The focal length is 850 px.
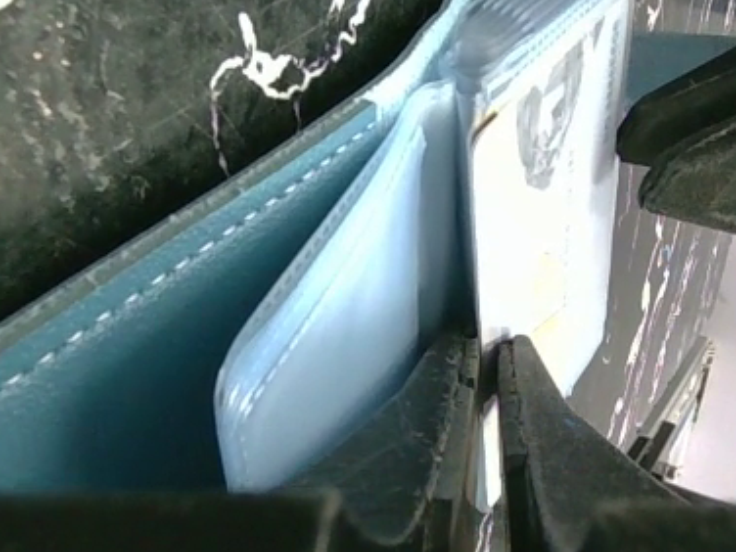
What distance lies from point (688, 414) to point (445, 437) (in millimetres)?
692

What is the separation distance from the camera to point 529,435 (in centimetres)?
9.3

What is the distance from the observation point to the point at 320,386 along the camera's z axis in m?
0.104

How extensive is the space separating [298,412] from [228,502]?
2.60 inches

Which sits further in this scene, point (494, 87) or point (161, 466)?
point (494, 87)

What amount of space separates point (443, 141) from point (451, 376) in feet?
0.109

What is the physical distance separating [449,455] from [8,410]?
4.1 centimetres

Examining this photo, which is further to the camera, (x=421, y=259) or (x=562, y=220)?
(x=562, y=220)

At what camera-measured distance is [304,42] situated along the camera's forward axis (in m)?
0.103

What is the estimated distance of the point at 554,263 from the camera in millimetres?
157

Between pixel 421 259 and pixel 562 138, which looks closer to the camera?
pixel 421 259

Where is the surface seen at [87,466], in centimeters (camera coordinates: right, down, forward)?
(-2.6, 1.8, 8.6)

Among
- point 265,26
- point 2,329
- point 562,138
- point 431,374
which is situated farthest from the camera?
point 562,138

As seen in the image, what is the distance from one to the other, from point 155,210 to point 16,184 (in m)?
0.017

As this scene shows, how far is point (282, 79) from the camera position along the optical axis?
102 millimetres

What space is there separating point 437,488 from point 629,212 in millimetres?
233

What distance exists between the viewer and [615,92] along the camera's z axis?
16.0 centimetres

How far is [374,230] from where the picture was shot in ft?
0.362

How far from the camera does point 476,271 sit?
0.426 ft

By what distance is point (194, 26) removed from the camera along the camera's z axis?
8.7 centimetres

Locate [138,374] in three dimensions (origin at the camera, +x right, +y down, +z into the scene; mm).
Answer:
(-22, 10, 88)

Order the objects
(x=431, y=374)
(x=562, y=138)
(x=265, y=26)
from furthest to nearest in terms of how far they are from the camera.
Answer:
(x=562, y=138)
(x=431, y=374)
(x=265, y=26)

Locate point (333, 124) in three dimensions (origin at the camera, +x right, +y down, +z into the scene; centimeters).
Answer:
(-0.4, -1.9, 10.5)
